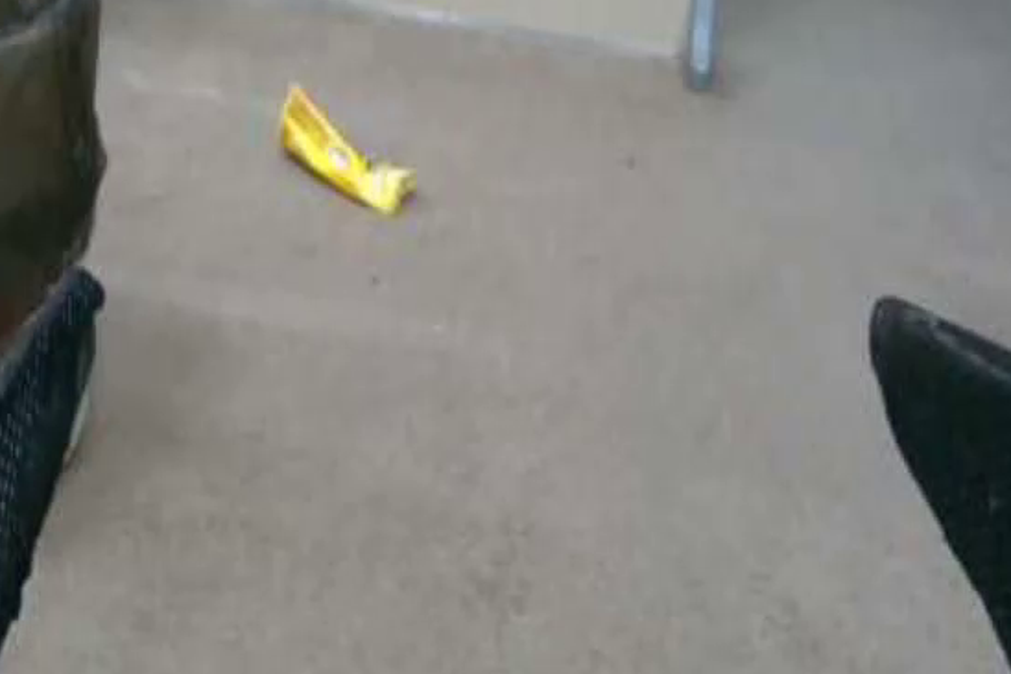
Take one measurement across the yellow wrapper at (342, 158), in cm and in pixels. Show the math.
Actual size ≈ 18.1 cm
Endpoints: (280, 112), (403, 204)
Size in pixels = √((403 - 280)² + (204 - 112)²) = 154 px
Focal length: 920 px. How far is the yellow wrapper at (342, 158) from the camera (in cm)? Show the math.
Depth = focal length × actual size / size in pixels = 920 × 18.1 / 154 = 108.1 cm
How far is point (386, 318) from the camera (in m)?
0.854
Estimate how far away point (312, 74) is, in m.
1.319
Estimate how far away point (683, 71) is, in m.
1.460
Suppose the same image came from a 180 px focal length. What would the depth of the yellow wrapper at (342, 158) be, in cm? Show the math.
Depth = focal length × actual size / size in pixels = 180 × 18.1 / 154 = 21.2 cm
